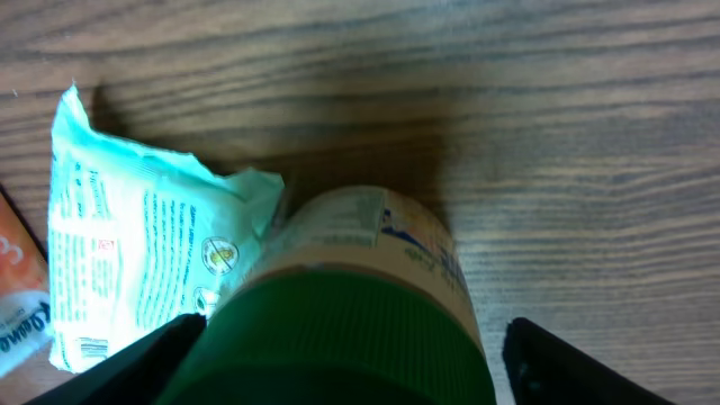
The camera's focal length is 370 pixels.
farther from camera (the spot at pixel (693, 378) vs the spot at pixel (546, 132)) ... The spot at pixel (693, 378)
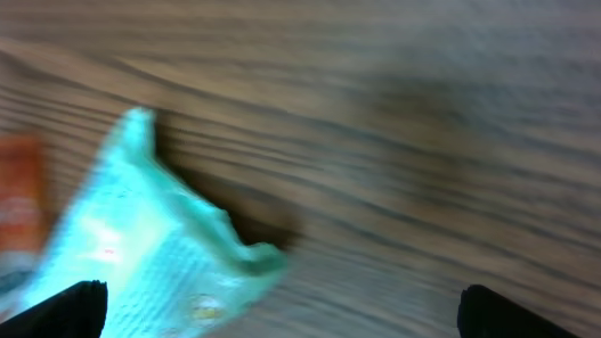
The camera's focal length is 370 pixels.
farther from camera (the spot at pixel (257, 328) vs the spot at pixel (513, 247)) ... The spot at pixel (257, 328)
